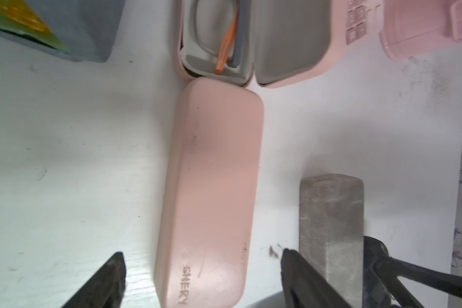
With the gripper as reference, the open case at x=291, y=20 sits to the right.
In the gripper's forward direction, the gap from the tips to the pink case at x=212, y=198 measures 6 centimetres.
Measured along the approach axis, the fingertips are short of the open case at x=291, y=20 by 11 centimetres.
